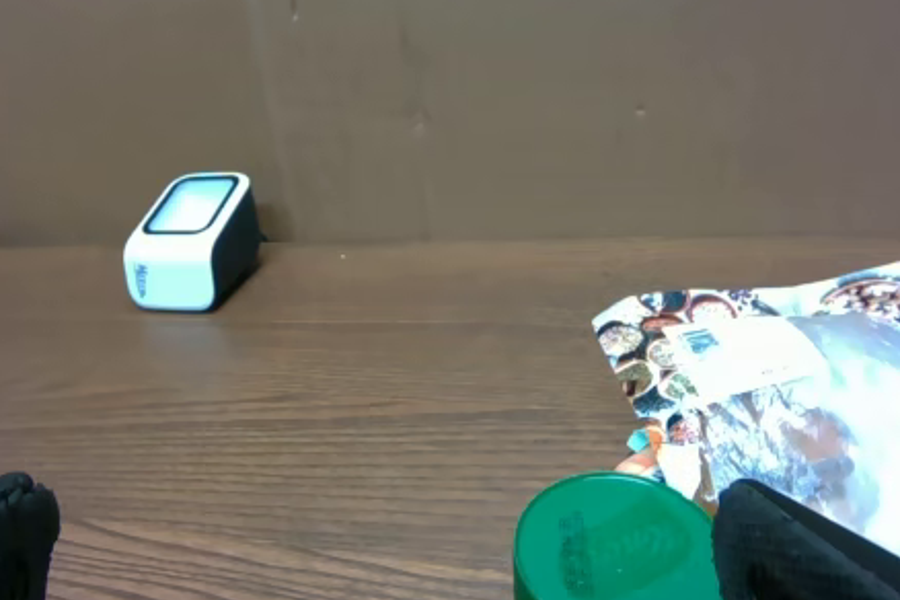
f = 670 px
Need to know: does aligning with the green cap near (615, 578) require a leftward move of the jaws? No.
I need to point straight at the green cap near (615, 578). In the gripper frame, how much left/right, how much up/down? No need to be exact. Right: 3 inches and down: 4 inches.
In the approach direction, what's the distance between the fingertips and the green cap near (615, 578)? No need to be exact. Approx. 3 inches.
